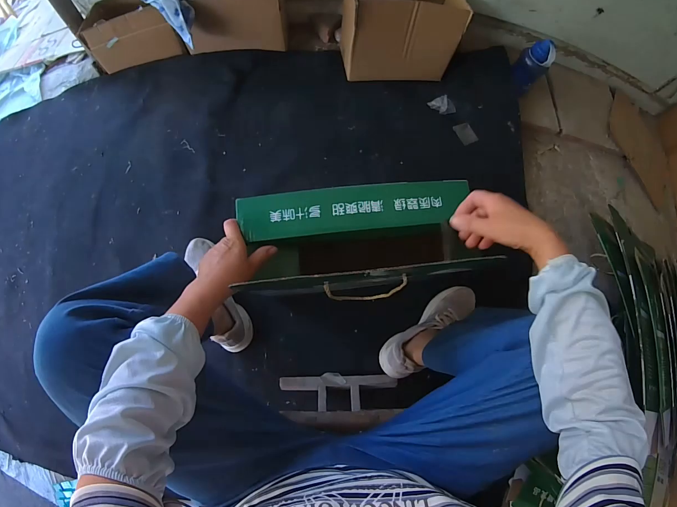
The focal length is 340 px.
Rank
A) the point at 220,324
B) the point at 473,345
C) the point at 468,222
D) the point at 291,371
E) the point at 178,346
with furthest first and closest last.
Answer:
the point at 291,371, the point at 220,324, the point at 473,345, the point at 468,222, the point at 178,346

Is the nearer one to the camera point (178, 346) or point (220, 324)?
point (178, 346)

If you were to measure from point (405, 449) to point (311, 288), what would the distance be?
25.9cm

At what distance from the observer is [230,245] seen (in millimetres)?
438

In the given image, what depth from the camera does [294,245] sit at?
1.674ft

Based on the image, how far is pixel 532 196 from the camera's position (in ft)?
2.616

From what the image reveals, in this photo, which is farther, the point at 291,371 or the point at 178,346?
the point at 291,371

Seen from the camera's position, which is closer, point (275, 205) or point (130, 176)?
point (275, 205)

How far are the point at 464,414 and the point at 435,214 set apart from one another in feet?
0.915

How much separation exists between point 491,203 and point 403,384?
0.464 m

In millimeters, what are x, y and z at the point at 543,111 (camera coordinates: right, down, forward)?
(568, -408, 775)

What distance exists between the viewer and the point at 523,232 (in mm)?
341

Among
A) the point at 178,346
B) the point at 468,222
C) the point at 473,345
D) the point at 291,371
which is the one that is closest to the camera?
the point at 178,346

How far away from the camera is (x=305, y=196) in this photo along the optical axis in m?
0.481

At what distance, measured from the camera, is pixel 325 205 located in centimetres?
47.9

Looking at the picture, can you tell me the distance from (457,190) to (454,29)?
44.5cm

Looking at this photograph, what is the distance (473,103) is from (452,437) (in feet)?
2.504

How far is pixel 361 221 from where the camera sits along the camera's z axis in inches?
18.96

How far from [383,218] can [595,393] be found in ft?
1.159

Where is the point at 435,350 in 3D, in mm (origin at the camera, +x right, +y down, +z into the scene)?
(171, 170, 568)

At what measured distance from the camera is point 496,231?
1.186ft

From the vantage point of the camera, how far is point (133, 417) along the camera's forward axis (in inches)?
8.80

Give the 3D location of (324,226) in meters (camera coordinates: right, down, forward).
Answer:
(-0.019, -0.038, 0.478)
